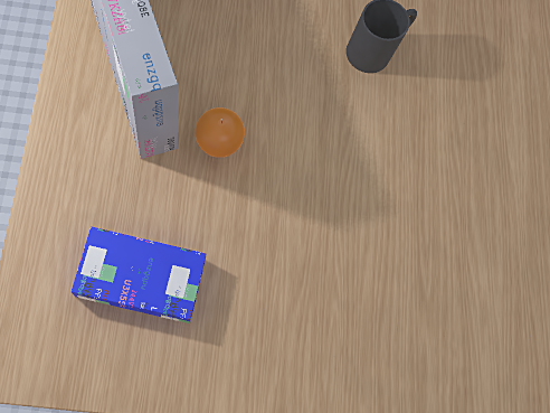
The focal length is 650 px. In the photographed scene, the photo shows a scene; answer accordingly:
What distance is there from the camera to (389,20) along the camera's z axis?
3.377 feet

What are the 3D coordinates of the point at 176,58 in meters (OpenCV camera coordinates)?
(-0.158, -0.235, 1.018)

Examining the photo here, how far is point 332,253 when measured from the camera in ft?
3.135

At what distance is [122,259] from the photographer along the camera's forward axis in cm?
86.9

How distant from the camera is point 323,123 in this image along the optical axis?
1.019m

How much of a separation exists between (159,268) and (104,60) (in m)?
0.355

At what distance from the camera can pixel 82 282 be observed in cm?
85.1

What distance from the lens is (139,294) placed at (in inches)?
33.75

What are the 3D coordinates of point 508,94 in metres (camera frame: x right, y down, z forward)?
(0.380, -0.183, 1.083)

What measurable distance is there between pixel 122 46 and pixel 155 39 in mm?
42

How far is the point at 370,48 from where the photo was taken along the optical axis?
99.5cm

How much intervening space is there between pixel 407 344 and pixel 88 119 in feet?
1.884

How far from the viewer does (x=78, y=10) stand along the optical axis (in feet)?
3.345

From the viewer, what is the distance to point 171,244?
92.5 cm

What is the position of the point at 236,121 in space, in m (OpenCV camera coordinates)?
(-0.056, -0.123, 0.931)
